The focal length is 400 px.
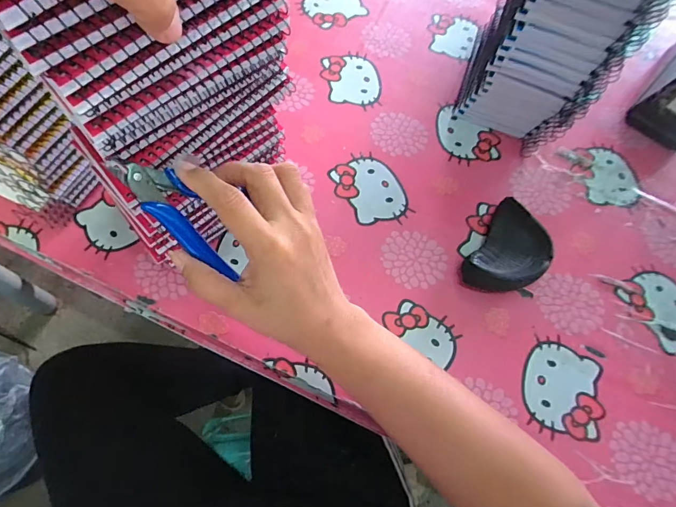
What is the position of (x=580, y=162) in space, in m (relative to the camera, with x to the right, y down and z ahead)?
(0.281, -0.107, 0.496)

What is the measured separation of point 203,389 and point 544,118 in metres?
0.626

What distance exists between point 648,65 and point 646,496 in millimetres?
534

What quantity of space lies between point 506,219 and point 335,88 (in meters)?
0.254

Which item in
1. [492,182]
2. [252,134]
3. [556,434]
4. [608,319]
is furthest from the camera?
[492,182]

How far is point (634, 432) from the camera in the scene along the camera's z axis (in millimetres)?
384

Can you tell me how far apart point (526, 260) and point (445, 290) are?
3.46 inches

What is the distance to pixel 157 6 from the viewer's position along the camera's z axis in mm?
151

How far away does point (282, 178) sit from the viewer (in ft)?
0.805

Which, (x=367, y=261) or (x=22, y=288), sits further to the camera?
(x=22, y=288)

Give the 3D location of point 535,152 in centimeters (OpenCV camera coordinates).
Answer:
(22.9, -11.8, 49.0)

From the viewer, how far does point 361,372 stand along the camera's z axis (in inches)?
10.26

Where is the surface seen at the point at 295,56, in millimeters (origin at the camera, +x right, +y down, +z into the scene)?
(-55, -251, 506)

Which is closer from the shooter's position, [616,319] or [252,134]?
[252,134]

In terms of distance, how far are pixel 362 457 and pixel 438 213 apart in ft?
0.906

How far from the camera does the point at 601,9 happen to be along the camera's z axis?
1.138 feet

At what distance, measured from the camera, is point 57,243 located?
14.94 inches

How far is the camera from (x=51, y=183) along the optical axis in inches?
13.65

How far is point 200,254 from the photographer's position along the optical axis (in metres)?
0.246

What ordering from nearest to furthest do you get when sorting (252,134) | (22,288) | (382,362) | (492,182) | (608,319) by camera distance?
(382,362) → (252,134) → (608,319) → (492,182) → (22,288)

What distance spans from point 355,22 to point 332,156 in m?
0.220

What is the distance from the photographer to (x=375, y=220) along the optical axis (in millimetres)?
434

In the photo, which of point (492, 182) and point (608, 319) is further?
point (492, 182)
